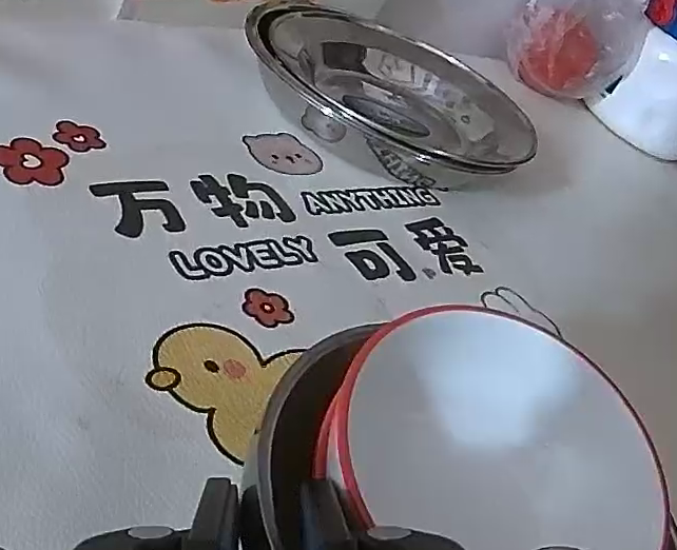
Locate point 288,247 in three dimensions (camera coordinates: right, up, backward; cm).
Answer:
(-2.0, 1.1, -31.9)

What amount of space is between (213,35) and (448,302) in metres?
0.222

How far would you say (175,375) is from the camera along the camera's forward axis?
0.241m

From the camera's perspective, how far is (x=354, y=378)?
0.568 feet

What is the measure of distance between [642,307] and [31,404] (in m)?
0.337

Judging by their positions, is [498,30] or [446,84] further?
[498,30]

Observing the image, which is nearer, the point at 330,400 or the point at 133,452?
the point at 330,400

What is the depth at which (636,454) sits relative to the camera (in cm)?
19.0

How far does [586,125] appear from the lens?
2.078 ft

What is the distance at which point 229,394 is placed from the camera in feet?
0.804

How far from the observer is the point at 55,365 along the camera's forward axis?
0.731 ft

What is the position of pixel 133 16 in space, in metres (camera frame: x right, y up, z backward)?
(-0.114, 0.149, -0.423)

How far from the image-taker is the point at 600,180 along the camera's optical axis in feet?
1.798

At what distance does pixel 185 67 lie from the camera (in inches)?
15.72

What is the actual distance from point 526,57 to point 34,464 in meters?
0.522

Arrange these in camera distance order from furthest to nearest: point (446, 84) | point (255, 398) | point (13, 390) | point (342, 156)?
1. point (446, 84)
2. point (342, 156)
3. point (255, 398)
4. point (13, 390)

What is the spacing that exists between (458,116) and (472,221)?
8.6cm

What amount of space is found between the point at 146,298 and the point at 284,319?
51 millimetres

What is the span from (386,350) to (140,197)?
15.4cm

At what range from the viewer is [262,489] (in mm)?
155

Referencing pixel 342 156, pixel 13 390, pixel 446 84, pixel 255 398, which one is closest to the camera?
pixel 13 390

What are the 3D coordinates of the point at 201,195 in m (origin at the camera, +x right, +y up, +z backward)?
(-0.056, 0.033, -0.320)

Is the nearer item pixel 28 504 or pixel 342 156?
pixel 28 504
